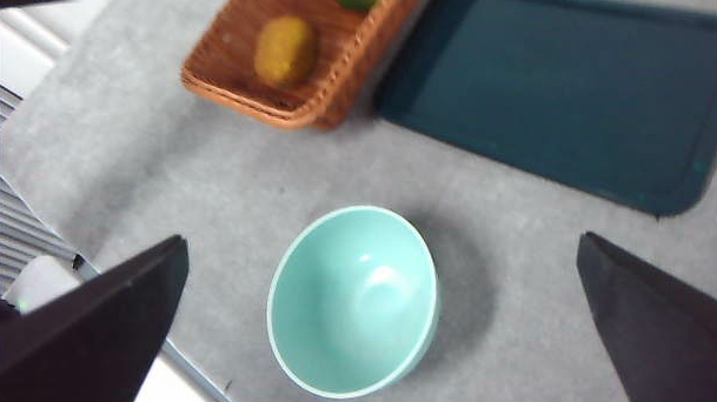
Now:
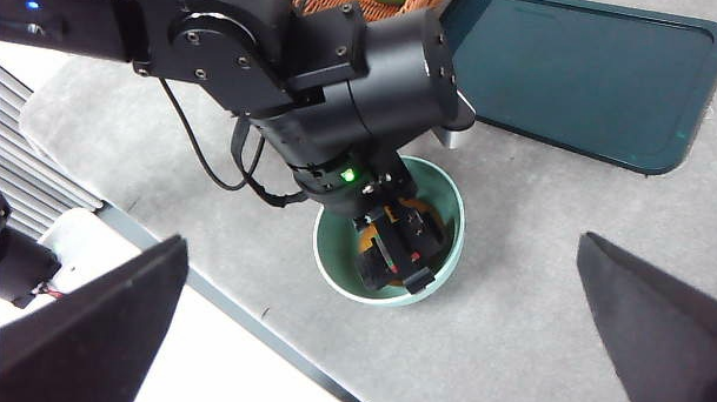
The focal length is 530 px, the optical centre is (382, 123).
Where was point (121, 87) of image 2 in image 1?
[87, 116]
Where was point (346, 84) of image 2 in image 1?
moved
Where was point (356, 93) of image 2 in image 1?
moved
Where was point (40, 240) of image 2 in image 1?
[5, 294]
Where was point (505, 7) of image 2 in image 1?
[490, 7]
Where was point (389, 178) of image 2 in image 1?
moved
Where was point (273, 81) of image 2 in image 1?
moved
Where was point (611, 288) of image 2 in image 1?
on the gripper
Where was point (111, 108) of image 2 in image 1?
[75, 140]
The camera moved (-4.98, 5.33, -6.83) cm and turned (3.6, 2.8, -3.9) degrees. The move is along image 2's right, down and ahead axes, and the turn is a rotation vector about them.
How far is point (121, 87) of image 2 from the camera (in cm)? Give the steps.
Match in image 1: (87, 116)
Lens distortion: small
With the camera's turn undone = (87, 116) rotated by (-3.6, -2.8, 3.9) degrees = (52, 128)
Parallax in x = 52 − 121 = -69 px
Pixels from centre = 52 − 382 = -330 px
Depth = (focal length × move right − pixels from centre × move ahead) ÷ parallax = (530 × (-4.98) − (-330) × (-6.83)) ÷ (-69) = (-2639.4 − 2253.9) ÷ (-69) = -4893.3 ÷ (-69) = 70.9 cm
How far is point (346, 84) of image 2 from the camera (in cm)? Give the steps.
Match in image 1: it moved, so can't triangulate
Depth by eye ≈ 26.4 cm
